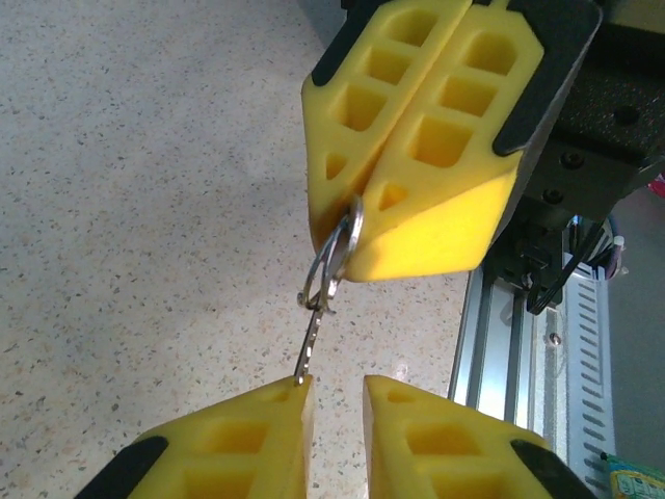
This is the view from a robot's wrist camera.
Question: Which object lies further away from the lens, the point at (x=509, y=100) or the point at (x=139, y=244)?
Answer: the point at (x=139, y=244)

Question: Kindly provide the distance between the point at (x=139, y=244) and the point at (x=509, y=100).
Answer: 25.6 cm

Question: What's the extra depth of the point at (x=336, y=360) beyond the point at (x=414, y=221)?
Answer: 19.2 cm

Question: What's nearer the camera in this picture, the point at (x=168, y=346) or the point at (x=470, y=442)?
Answer: the point at (x=470, y=442)

